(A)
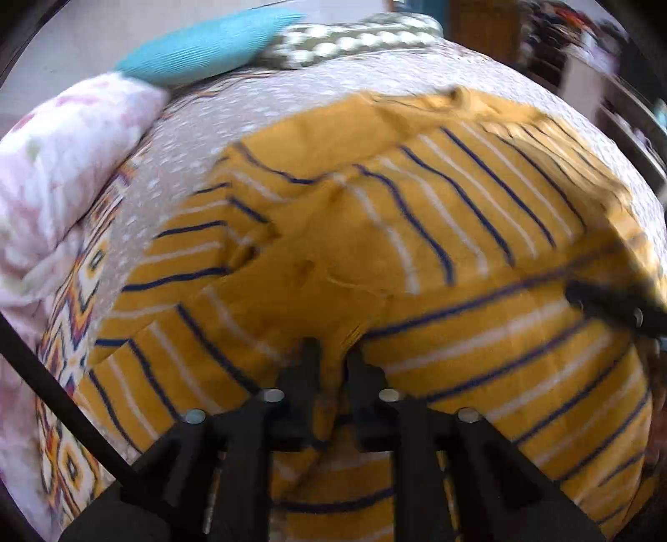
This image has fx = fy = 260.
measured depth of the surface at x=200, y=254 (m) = 0.157
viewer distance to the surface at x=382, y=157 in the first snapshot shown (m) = 0.186
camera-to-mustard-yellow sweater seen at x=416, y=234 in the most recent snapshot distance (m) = 0.143
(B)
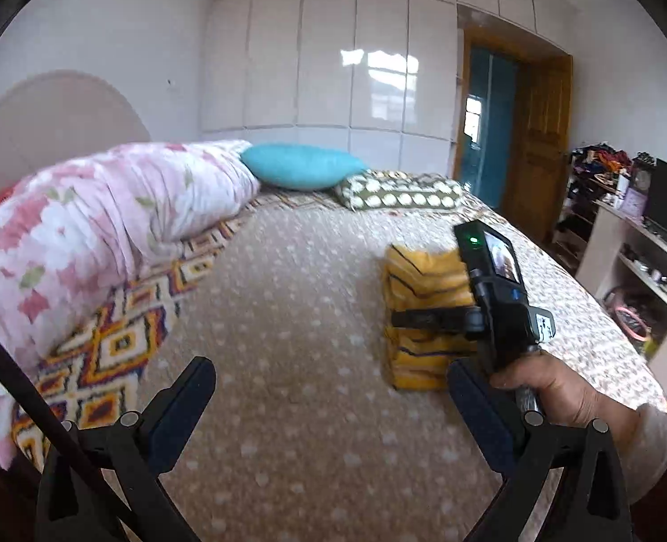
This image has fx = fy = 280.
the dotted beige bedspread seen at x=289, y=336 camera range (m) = 0.354
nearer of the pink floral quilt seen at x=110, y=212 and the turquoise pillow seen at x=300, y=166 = pink floral quilt
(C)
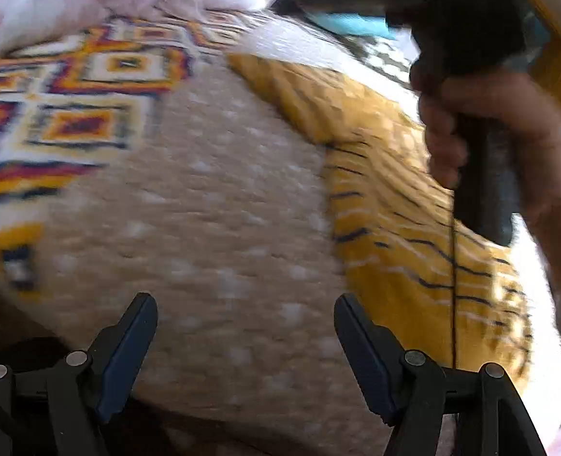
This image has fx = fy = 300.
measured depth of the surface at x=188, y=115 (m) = 0.236
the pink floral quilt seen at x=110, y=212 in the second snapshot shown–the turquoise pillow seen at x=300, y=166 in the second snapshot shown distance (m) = 0.588
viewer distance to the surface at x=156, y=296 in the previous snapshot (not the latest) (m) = 0.411
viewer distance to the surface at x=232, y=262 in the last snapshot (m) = 0.159
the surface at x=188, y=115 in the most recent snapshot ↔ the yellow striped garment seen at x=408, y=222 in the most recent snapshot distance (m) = 0.233
